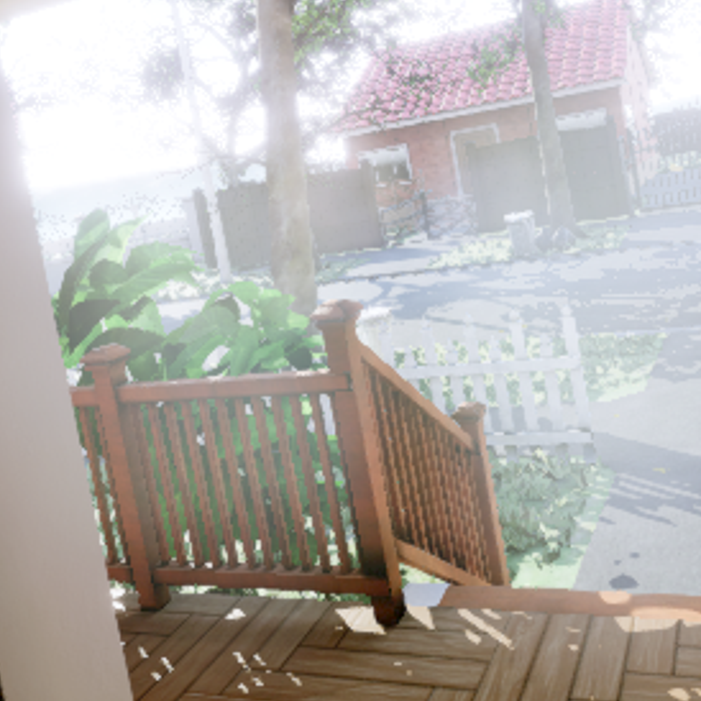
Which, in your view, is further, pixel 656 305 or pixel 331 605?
pixel 656 305

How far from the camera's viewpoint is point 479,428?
409cm

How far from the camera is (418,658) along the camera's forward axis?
2.92 metres

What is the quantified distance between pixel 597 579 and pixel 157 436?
2.59m

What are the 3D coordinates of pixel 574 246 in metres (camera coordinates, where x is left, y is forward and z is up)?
(-4.98, 17.60, 2.34)

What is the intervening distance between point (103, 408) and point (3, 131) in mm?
2700

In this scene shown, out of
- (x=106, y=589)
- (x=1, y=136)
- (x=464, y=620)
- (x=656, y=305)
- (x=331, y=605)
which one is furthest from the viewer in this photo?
(x=656, y=305)

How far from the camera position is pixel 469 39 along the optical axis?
29.7 metres

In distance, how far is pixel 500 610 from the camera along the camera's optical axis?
3087 mm

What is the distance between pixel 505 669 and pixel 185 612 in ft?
4.58

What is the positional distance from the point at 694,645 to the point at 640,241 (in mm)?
15502

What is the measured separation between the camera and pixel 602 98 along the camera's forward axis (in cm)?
2478

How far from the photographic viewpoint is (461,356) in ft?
34.2

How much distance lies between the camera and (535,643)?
2857 millimetres

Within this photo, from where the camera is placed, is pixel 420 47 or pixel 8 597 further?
pixel 420 47

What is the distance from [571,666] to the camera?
2.71 metres

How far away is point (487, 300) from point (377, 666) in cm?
1136

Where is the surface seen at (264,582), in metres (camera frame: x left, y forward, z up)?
(0.31, 3.35, -0.85)

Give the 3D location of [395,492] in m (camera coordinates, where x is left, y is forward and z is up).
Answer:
(-0.19, 3.28, -0.52)

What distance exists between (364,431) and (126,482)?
110cm

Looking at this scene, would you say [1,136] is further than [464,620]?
No

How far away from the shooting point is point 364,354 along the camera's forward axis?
3.06 metres

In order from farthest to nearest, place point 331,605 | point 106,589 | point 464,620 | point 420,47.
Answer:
point 420,47 > point 331,605 > point 464,620 > point 106,589
